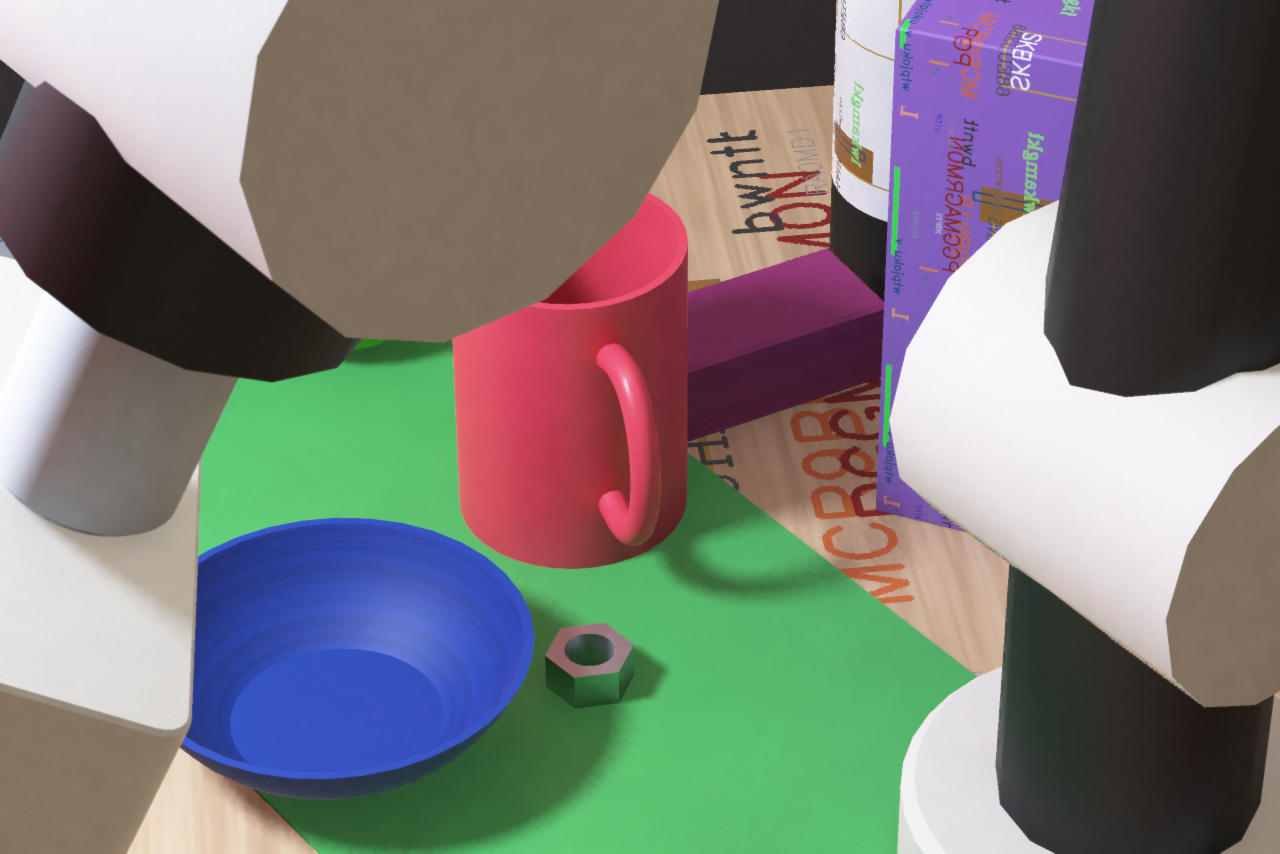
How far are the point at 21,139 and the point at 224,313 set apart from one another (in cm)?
5.2

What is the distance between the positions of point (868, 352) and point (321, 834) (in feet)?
0.988

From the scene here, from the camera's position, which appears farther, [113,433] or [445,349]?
[445,349]

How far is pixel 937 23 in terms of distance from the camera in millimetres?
1191

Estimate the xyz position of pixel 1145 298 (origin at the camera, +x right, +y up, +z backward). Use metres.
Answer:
(0.135, 0.034, -0.994)

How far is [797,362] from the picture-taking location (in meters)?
1.340

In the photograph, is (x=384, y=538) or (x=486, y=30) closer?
(x=486, y=30)

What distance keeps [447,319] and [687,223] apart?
0.770 meters

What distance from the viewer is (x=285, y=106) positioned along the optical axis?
0.637 metres

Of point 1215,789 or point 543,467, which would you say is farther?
point 543,467

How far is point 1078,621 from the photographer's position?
1059mm

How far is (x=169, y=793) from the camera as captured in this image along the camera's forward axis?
46.87 inches

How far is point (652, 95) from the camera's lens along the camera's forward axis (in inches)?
27.25

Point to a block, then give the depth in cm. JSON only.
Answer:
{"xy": [779, 341], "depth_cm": 133.1}

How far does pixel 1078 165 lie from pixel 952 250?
227 millimetres

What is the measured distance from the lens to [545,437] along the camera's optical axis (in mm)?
1246

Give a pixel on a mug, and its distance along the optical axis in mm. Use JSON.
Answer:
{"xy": [582, 407], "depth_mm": 1238}

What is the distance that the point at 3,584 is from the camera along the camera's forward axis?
0.730 meters

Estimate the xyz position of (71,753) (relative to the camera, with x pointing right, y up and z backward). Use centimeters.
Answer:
(-10.9, -6.3, -71.7)
